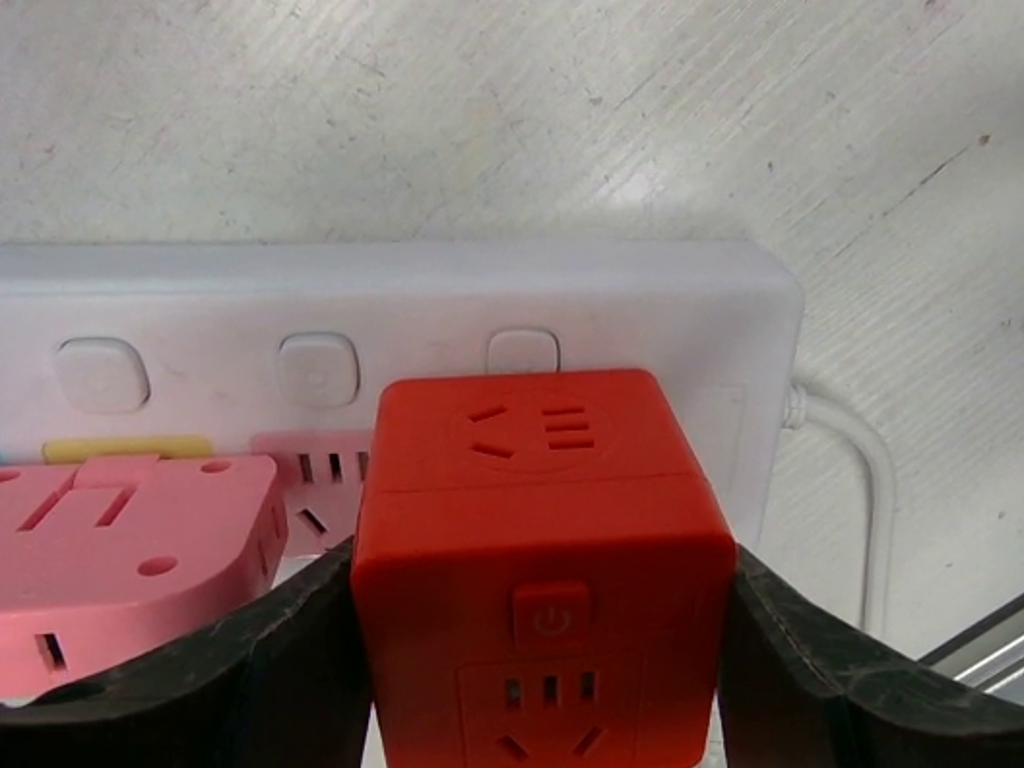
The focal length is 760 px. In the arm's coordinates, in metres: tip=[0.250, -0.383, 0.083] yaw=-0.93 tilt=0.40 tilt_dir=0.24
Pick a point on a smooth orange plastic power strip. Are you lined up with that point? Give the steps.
Smooth orange plastic power strip: pixel (544, 567)
Spot straight below the gripper: (551, 558)
Error right in the image: about -0.004 m
Error up in the image: about 0.020 m
Image right, in the arm's axes = (cos(yaw), sin(yaw)) = (cos(-0.93), sin(-0.93)) = (0.598, -0.802)
Image up, in the arm's axes = (-sin(yaw), cos(yaw)) = (0.802, 0.598)
Move = error right * image right + error up * image up = -0.004 * (0.598, -0.802) + 0.020 * (0.802, 0.598) = (0.014, 0.015) m
New position = tip + move = (0.250, -0.383) + (0.014, 0.015) = (0.264, -0.368) m
Distance to move = sqrt(0.014^2 + 0.015^2) = 0.021 m
Lined up (within 0.02 m)? 0.021 >= 0.02, so no
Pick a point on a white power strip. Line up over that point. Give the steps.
White power strip: pixel (191, 348)
Spot straight below the gripper: (551, 558)
Error right in the image: about -0.067 m
Error up in the image: about 0.037 m
Image right, in the arm's axes = (cos(yaw), sin(yaw)) = (cos(-0.93), sin(-0.93)) = (0.598, -0.802)
Image up, in the arm's axes = (-sin(yaw), cos(yaw)) = (0.802, 0.598)
Move = error right * image right + error up * image up = -0.067 * (0.598, -0.802) + 0.037 * (0.802, 0.598) = (-0.010, 0.076) m
New position = tip + move = (0.250, -0.383) + (-0.010, 0.076) = (0.240, -0.307) m
Distance to move = sqrt((-0.010)^2 + 0.076^2) = 0.077 m
Lined up before the move (within 0.02 m)? 0.077 >= 0.02, so no
